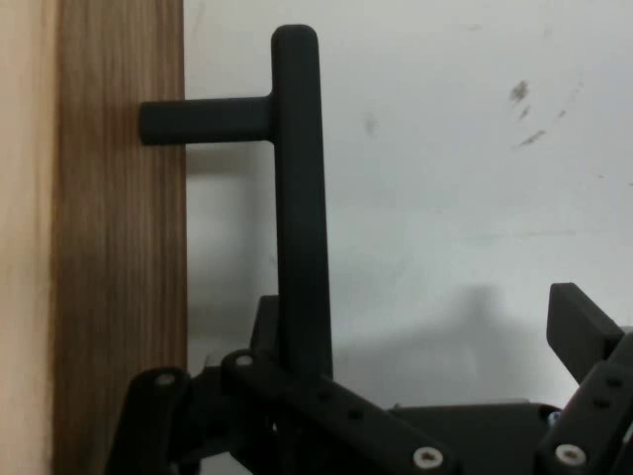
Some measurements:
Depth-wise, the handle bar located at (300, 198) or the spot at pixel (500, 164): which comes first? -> handle bar located at (300, 198)
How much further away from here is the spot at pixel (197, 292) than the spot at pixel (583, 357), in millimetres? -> 81
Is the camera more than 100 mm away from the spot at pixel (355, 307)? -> yep
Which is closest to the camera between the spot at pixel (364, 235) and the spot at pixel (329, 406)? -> spot at pixel (329, 406)
